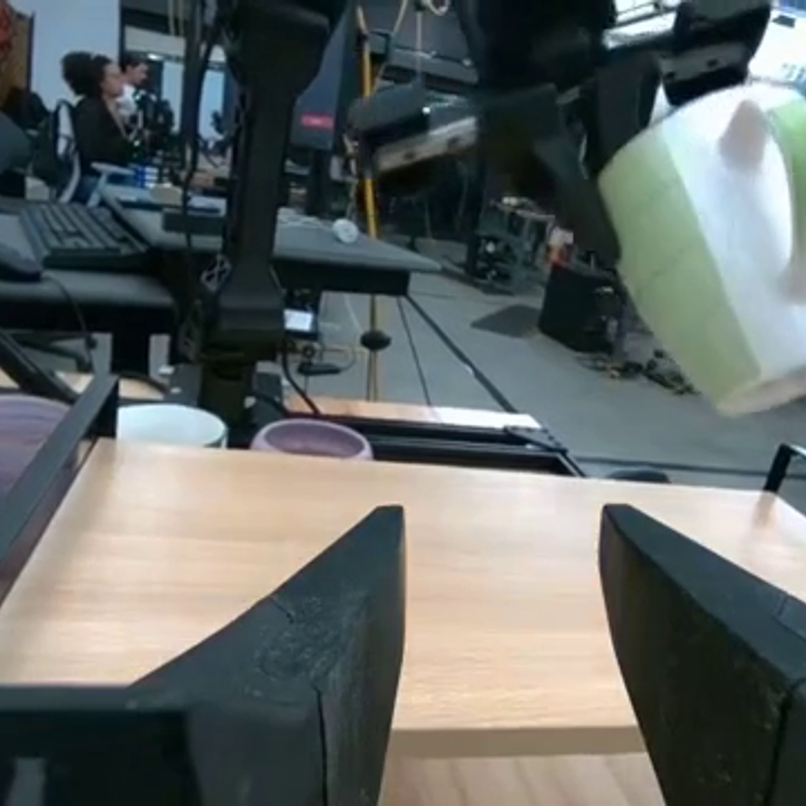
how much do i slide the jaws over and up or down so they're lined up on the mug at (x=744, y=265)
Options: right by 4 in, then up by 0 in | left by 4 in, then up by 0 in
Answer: right by 4 in, then up by 0 in
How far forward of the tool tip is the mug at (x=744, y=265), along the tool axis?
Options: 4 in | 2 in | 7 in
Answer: 7 in
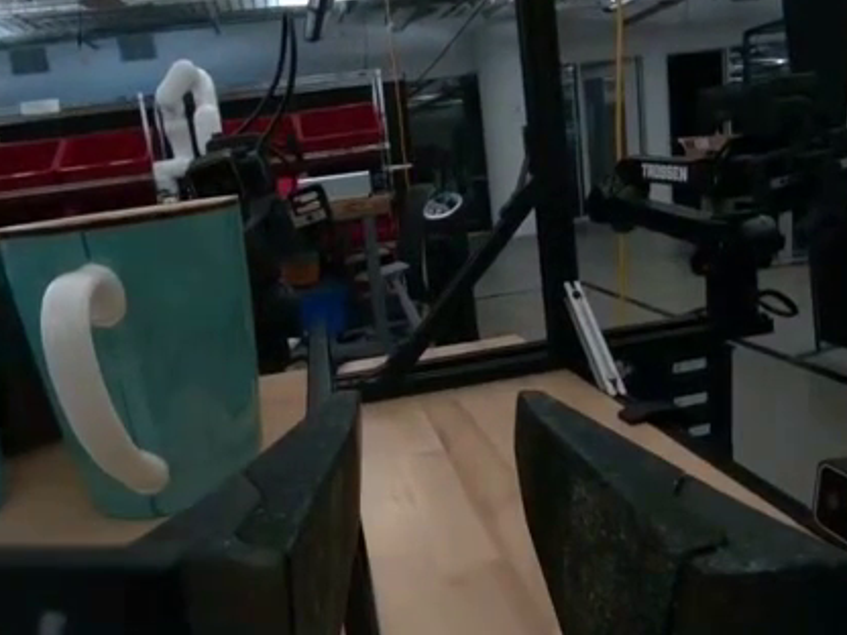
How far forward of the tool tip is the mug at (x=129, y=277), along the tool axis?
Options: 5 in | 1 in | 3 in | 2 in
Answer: 5 in
